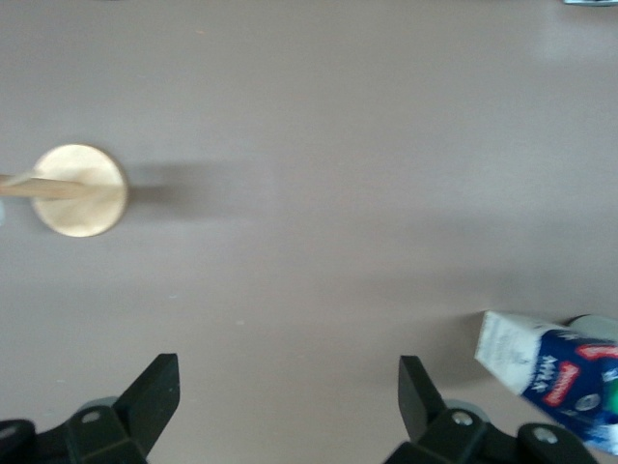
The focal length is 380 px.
**Question:** Find the distance between the surface at (318, 293) and the camera.
**Answer:** The camera is separated from the surface at (318, 293) by 52.0 cm.

**Question:** Please give distance of the surface at (223, 373) from the surface at (171, 340).
**Answer:** Between the surface at (223, 373) and the surface at (171, 340), the distance is 8.7 cm.

**Question:** Depth to the surface at (574, 246), please.
**Answer:** Along the camera's viewing axis, the surface at (574, 246) is 51.1 cm out.

**Question:** need distance the surface at (533, 196) to the surface at (386, 115)
**Answer:** The estimated distance from the surface at (386, 115) to the surface at (533, 196) is 22.9 cm.

**Question:** Range to the surface at (386, 115)?
**Answer:** The depth of the surface at (386, 115) is 50.0 cm.

**Question:** Tell me the distance from the viewpoint to the surface at (533, 196).
**Answer:** The surface at (533, 196) lies at roughly 50.6 cm from the camera.

**Question:** What distance is the surface at (596, 290) from the camera at?
**Answer:** From the lens, the surface at (596, 290) is about 51.5 cm away.

